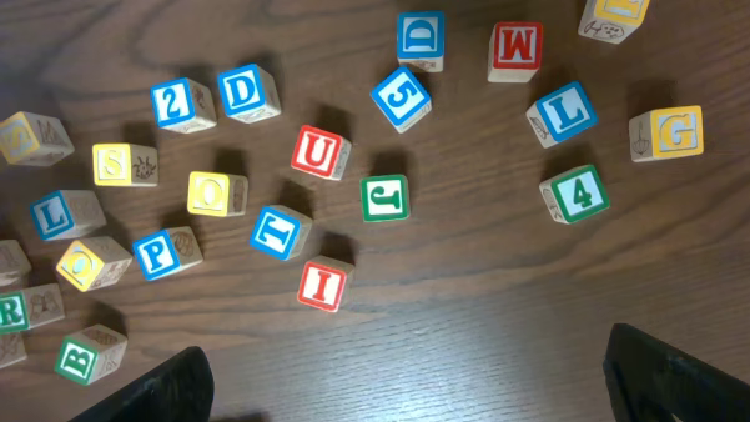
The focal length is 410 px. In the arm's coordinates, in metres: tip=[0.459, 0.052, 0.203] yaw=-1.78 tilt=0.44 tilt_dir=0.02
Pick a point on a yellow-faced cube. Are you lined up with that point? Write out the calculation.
Yellow-faced cube: at (217, 189)
Spot straight below the gripper: (425, 268)
Gap right in the picture ≈ -0.145 m
Gap up in the picture ≈ 0.056 m
Picture right, in the arm's axes = (cos(yaw), sin(yaw)) = (cos(-1.78), sin(-1.78)) = (-0.208, -0.978)
Picture up, in the arm's axes = (-sin(yaw), cos(yaw)) = (0.978, -0.208)
Move = gap right * picture right + gap up * picture up = -0.145 * (-0.208, -0.978) + 0.056 * (0.978, -0.208) = (0.085, 0.130) m
New position = tip + move = (0.459, 0.052) + (0.085, 0.130) = (0.544, 0.182) m
Distance to move = sqrt(0.085^2 + 0.130^2) = 0.155 m
Lined up (within 0.02 m)? 0.155 >= 0.02, so no
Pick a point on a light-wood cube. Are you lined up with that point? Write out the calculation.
Light-wood cube: at (92, 347)
Spot straight below the gripper: (425, 268)
Gap right in the picture ≈ -0.250 m
Gap up in the picture ≈ -0.062 m
Picture right, in the arm's axes = (cos(yaw), sin(yaw)) = (cos(-1.78), sin(-1.78)) = (-0.208, -0.978)
Picture up, in the arm's axes = (-sin(yaw), cos(yaw)) = (0.978, -0.208)
Move = gap right * picture right + gap up * picture up = -0.250 * (-0.208, -0.978) + (-0.062) * (0.978, -0.208) = (-0.009, 0.257) m
New position = tip + move = (0.459, 0.052) + (-0.009, 0.257) = (0.450, 0.309) m
Distance to move = sqrt((-0.009)^2 + 0.257^2) = 0.257 m
Lined up (within 0.02 m)? 0.257 >= 0.02, so no
